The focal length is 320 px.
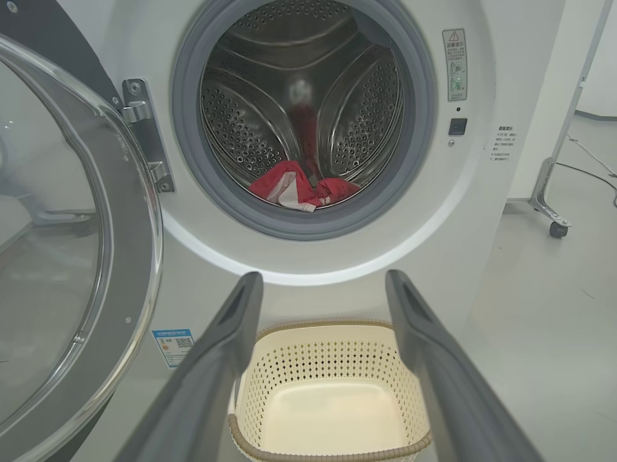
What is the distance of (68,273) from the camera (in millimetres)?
253

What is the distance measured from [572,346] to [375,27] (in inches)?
28.01

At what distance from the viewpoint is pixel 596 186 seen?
4.198ft

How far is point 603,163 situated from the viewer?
1.50 metres

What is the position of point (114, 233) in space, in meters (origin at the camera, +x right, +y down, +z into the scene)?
(-0.176, 0.003, 0.286)

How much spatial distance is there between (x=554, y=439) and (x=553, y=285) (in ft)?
1.42

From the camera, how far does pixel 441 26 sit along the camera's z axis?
12.47 inches

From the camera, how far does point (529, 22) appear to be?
303 mm

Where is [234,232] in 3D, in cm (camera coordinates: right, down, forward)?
(-10.2, 0.4, 44.1)

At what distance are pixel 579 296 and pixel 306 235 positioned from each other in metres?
0.75

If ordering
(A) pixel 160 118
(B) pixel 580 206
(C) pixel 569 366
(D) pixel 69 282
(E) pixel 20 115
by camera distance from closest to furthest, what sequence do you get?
(E) pixel 20 115 → (D) pixel 69 282 → (A) pixel 160 118 → (C) pixel 569 366 → (B) pixel 580 206

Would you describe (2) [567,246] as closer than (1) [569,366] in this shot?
No

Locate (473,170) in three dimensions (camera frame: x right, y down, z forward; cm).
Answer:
(21.1, -7.6, 39.1)

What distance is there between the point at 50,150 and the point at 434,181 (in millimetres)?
400

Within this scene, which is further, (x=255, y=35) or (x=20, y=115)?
(x=255, y=35)

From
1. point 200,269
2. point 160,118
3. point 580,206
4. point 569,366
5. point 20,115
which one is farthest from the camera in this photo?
point 580,206

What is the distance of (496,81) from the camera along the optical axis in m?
0.33

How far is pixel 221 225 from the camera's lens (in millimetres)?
434

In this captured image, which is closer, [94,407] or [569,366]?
[94,407]

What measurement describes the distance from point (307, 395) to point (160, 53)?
0.53 metres

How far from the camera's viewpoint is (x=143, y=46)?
0.32 meters

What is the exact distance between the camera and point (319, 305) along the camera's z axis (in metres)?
0.49

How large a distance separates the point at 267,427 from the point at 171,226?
13.39 inches
